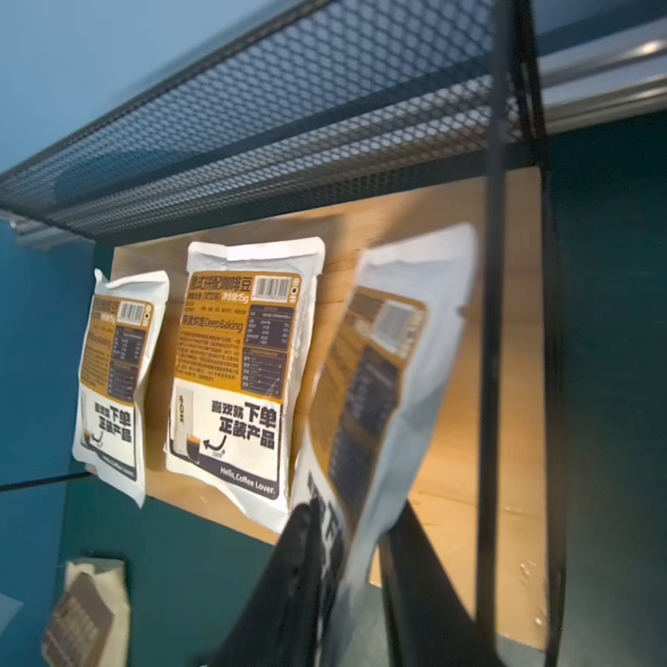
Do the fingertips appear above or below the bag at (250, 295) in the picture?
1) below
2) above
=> 1)
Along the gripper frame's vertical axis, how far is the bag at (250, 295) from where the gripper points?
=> 1.7cm up.
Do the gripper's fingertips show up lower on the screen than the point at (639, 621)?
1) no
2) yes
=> 1)
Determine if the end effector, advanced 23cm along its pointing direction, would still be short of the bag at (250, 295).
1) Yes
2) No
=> 2)
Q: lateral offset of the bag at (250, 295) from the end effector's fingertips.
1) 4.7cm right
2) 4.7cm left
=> 2)
